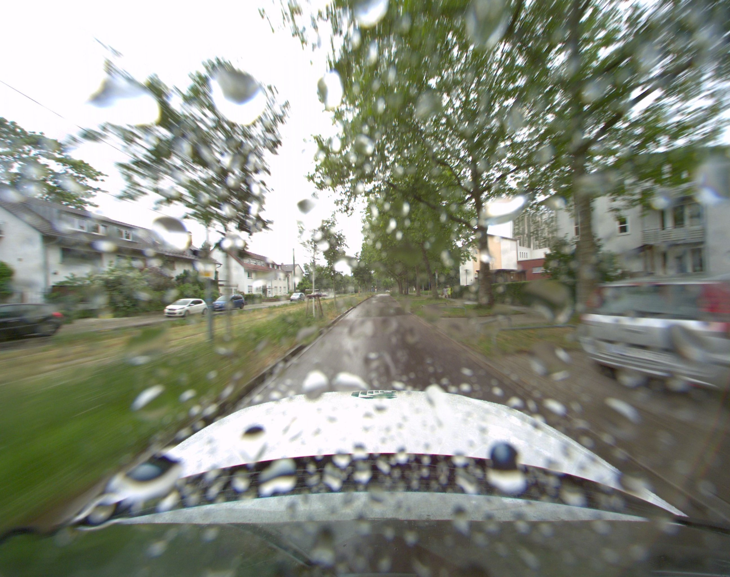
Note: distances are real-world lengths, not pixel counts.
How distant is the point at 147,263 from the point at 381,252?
891 inches

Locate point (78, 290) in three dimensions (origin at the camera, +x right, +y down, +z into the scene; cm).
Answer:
(-2406, 28, 2255)

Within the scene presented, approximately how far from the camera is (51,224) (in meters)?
21.7

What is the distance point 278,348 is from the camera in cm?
679

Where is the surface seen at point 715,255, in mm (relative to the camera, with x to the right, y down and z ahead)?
(21084, -1855, 16660)

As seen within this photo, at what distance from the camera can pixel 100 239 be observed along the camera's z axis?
24340 mm

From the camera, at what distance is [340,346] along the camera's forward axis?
739cm

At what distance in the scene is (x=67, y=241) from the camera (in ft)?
71.4

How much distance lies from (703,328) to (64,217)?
3494 cm

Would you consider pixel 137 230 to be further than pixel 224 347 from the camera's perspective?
Yes

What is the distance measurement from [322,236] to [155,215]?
874cm

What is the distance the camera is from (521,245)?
6682cm

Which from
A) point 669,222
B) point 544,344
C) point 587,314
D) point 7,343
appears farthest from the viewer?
point 669,222

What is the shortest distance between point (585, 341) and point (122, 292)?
27553 mm

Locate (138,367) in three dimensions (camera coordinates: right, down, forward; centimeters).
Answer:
(-309, 106, 364)

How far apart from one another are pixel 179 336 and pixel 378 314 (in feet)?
32.9

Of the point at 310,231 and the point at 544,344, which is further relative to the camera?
the point at 310,231

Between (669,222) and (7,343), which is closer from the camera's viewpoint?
(7,343)

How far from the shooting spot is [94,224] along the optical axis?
24.6 metres

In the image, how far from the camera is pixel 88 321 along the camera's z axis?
19646 mm

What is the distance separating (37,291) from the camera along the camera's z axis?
797 inches

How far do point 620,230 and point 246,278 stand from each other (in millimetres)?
51560

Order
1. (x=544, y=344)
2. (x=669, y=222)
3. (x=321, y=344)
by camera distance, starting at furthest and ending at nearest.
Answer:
(x=669, y=222)
(x=321, y=344)
(x=544, y=344)
